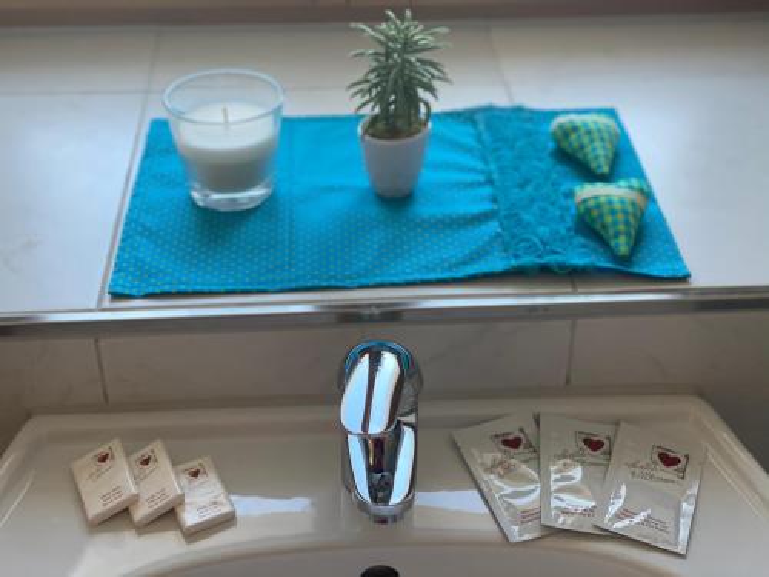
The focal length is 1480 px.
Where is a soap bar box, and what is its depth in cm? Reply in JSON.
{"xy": [105, 482], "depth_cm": 91.5}
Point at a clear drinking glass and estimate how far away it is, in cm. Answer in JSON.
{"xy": [226, 136], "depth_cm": 99.3}
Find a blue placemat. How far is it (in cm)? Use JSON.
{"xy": [372, 236], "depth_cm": 100.0}
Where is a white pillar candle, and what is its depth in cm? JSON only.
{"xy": [228, 145], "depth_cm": 98.8}
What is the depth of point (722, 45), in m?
1.207
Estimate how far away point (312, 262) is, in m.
0.977
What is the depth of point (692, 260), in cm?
97.7
